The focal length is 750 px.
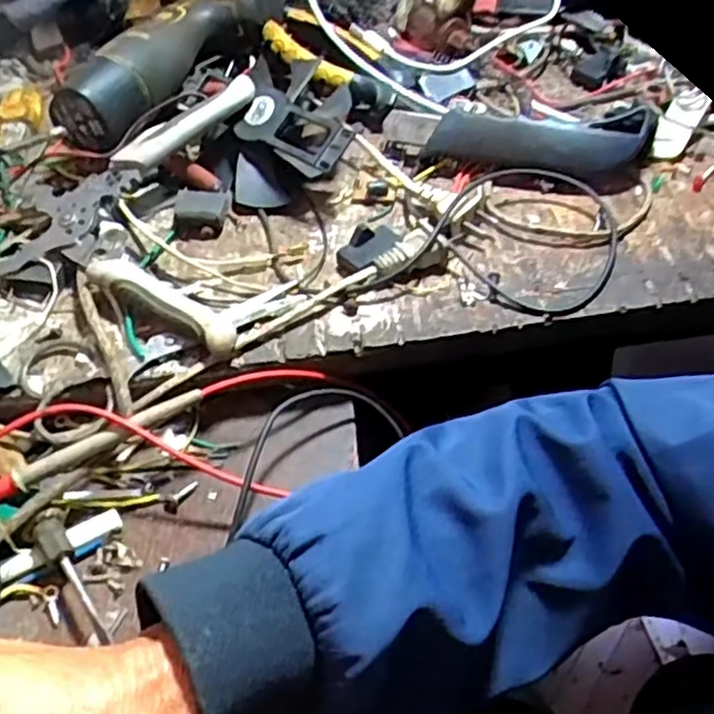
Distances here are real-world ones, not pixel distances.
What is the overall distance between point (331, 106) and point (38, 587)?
315 mm

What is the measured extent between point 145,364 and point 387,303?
13.3cm

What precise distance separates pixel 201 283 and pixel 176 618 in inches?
8.68

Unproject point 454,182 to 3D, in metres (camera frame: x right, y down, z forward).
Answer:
(0.061, -0.110, 0.471)

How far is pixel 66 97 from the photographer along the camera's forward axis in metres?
0.446

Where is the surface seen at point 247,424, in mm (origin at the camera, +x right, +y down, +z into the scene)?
(-59, 36, 405)

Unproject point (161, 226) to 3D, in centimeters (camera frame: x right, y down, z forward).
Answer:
(-12.2, -8.1, 46.7)

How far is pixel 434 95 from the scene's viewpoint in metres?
0.511

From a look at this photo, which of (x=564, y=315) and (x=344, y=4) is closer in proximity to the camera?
(x=564, y=315)

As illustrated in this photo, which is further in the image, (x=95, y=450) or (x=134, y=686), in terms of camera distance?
(x=95, y=450)

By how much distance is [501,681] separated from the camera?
0.315m

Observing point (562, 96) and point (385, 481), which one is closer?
point (385, 481)

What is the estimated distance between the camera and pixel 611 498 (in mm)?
315

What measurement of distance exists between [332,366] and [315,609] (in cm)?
16.3

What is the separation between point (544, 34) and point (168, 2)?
0.277 metres

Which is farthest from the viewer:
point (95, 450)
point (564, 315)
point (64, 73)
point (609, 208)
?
point (64, 73)

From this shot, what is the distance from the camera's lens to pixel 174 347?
392mm

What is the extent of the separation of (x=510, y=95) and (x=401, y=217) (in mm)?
150

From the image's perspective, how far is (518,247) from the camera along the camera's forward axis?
434mm

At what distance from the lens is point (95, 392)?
0.391m

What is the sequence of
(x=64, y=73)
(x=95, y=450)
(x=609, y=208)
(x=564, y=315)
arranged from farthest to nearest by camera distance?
(x=64, y=73) → (x=609, y=208) → (x=564, y=315) → (x=95, y=450)

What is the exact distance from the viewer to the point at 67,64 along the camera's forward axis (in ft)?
1.936

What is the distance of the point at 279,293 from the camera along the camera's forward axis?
412 mm
